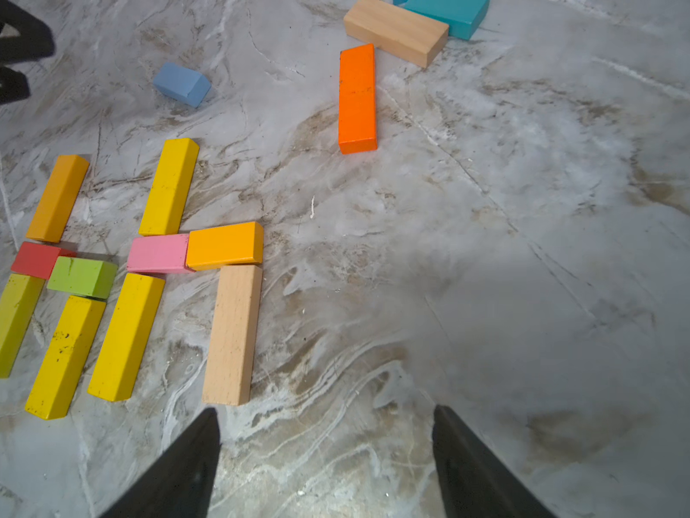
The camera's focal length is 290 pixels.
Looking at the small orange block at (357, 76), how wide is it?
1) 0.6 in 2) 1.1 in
2
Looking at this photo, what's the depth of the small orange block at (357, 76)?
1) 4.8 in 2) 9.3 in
2
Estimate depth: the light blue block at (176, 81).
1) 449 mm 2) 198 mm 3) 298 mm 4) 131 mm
3
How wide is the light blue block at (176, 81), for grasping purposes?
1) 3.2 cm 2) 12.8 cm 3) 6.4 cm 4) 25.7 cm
1
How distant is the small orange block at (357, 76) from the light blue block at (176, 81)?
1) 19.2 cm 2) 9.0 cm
1
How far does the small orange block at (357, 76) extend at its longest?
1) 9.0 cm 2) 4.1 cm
1
